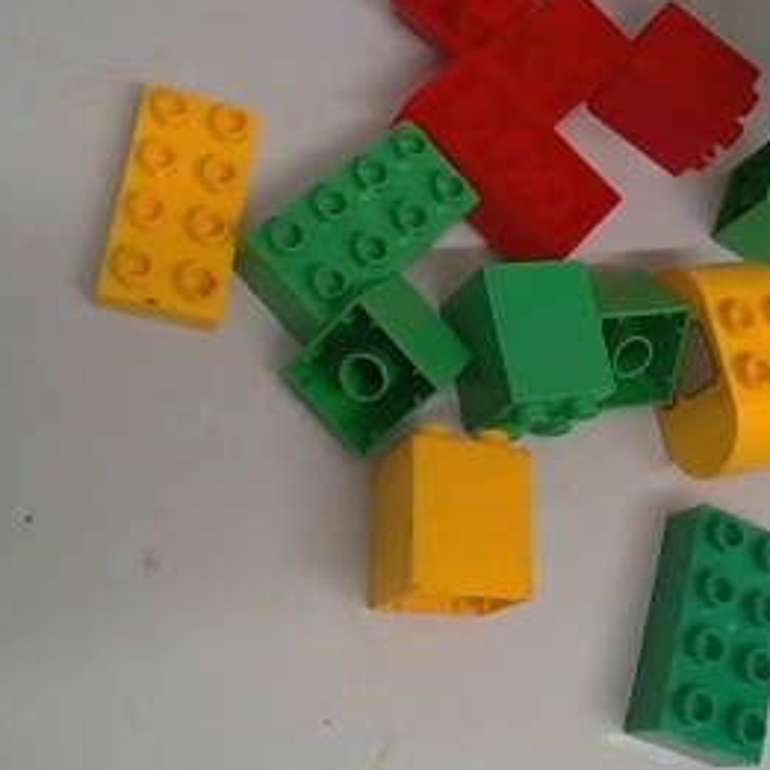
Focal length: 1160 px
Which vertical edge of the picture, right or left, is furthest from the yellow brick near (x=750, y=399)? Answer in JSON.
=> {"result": "left"}
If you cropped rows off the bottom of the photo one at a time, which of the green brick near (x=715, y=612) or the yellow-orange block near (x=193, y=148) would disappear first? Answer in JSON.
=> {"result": "the green brick"}
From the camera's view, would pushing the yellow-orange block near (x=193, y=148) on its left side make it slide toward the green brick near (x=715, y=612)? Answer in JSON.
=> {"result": "yes"}
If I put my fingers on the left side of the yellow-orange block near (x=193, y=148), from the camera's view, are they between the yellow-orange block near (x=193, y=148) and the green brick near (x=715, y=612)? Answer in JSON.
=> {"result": "no"}
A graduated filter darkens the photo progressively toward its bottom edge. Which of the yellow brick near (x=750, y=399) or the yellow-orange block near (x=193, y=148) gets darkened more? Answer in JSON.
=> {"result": "the yellow brick"}
